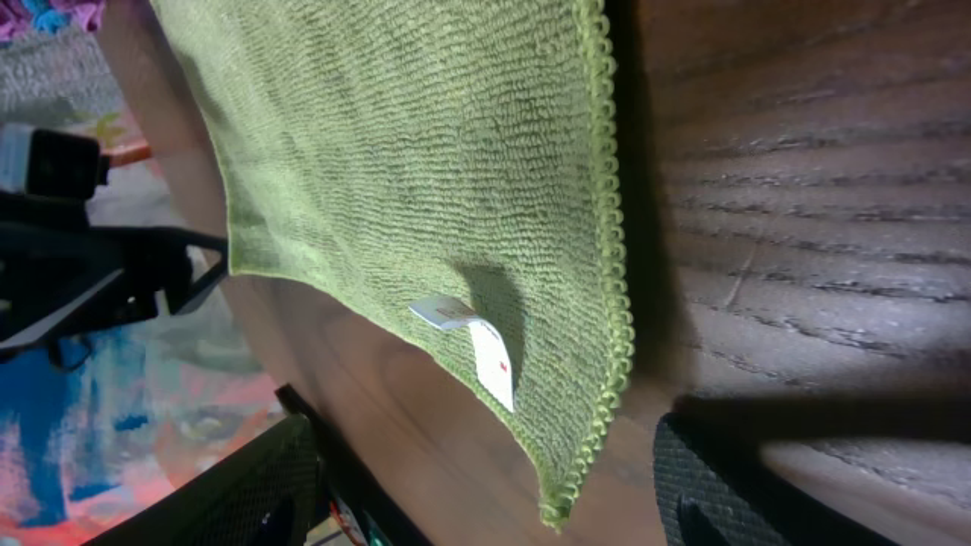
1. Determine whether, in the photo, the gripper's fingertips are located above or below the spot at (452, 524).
The gripper's fingertips appear above the spot at (452, 524) in the photo.
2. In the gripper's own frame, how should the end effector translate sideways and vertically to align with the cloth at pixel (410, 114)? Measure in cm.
It's 1.6 cm to the left and 5.7 cm up in the gripper's frame.
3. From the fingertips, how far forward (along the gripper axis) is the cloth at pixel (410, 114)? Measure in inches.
Something like 1.8 in.
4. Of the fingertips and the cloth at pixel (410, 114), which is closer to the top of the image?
The cloth at pixel (410, 114) is nearer the top of the image than the fingertips.
